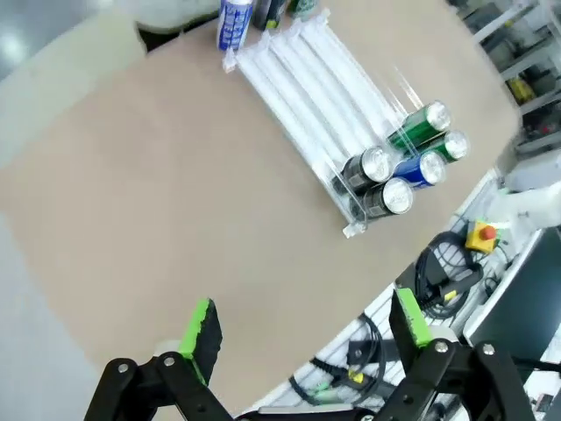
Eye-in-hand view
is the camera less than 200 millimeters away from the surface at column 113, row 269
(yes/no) no
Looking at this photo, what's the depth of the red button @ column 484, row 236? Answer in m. roughly 0.718 meters
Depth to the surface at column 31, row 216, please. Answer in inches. roughly 16.2 inches
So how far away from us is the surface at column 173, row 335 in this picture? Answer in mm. roughly 463 millimeters
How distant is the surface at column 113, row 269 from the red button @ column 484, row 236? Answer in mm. roughly 838 millimeters
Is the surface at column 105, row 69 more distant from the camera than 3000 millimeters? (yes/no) no
